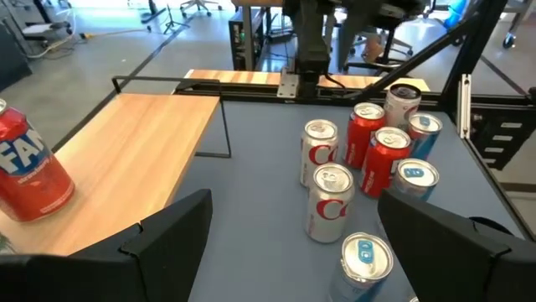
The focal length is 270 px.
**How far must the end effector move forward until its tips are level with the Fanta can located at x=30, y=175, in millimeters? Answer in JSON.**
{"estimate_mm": 140}

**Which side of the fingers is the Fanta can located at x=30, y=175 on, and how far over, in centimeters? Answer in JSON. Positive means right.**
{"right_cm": -24.5}

